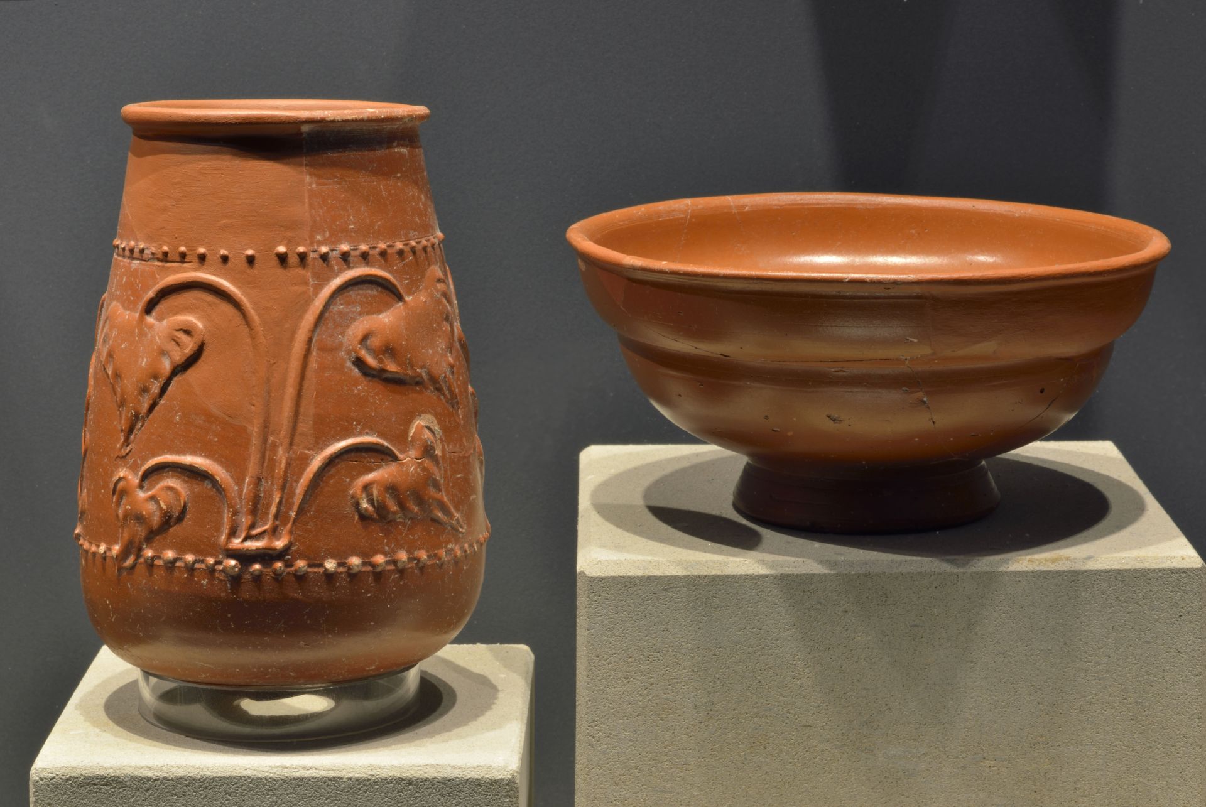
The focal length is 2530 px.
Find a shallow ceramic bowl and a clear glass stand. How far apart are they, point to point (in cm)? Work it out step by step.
Shallow ceramic bowl: pixel (866, 338), depth ≈ 86.0 cm
Clear glass stand: pixel (276, 708), depth ≈ 88.0 cm
Difference across the image ≈ 24.1 cm
Depth difference = 88.0 - 86.0 = 2.0 cm
Straight-line distance = √(difference across the image² + depth difference²) = √(24.1² + 2.0²) = 24.2 cm
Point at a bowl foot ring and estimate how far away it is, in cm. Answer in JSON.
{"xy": [869, 497], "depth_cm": 92.5}
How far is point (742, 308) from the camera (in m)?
0.868
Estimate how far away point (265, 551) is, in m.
0.848
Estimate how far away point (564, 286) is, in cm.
110.5
